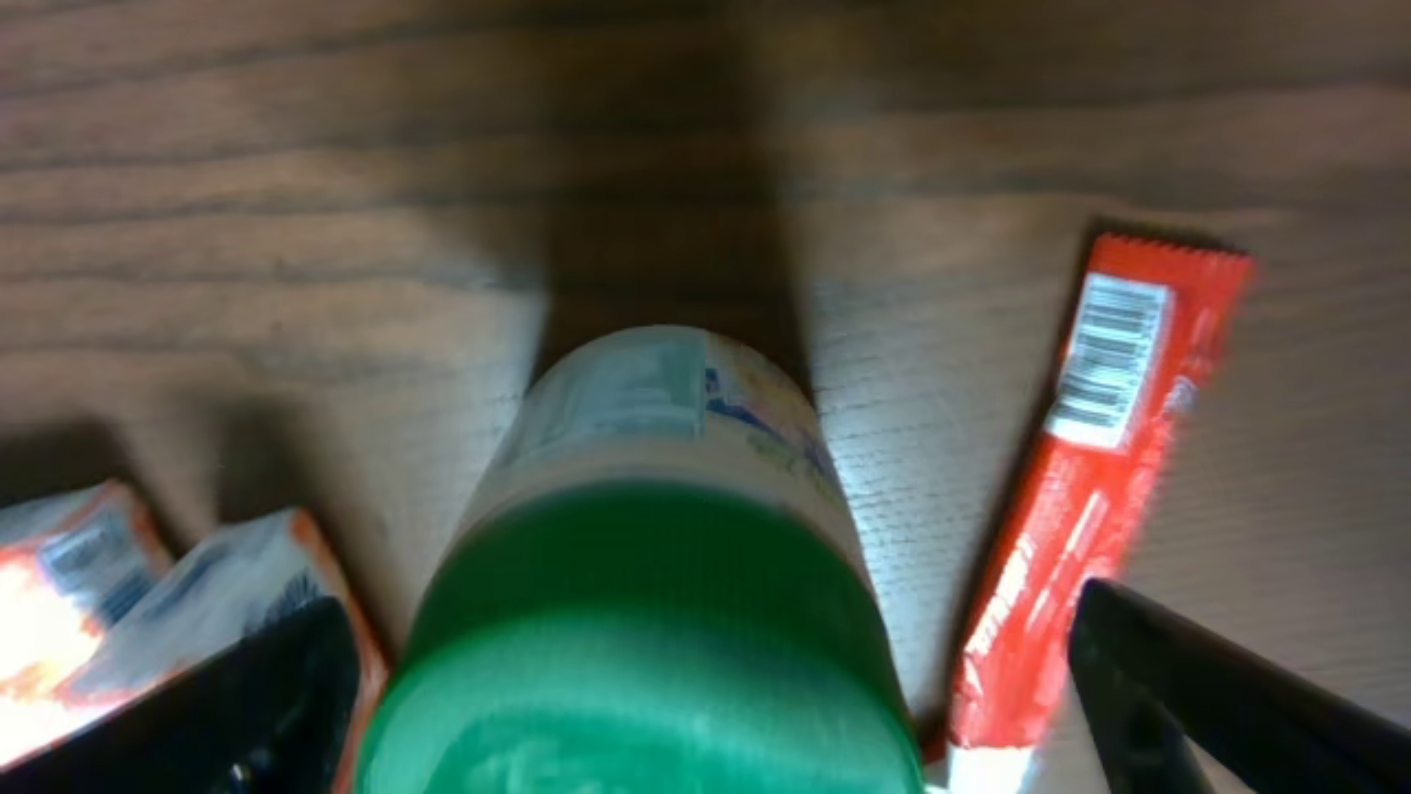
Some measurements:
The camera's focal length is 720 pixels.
Query: How broad is the barcode near (x=1118, y=323)?
Result: 1.6cm
Query: Compute the real length of the barcode near (x=1118, y=323).
Result: 3.3cm
Query: Please determine how far apart the red packet near (x=1162, y=287) and the barcode near (x=1118, y=323) are.
Result: 1.0cm
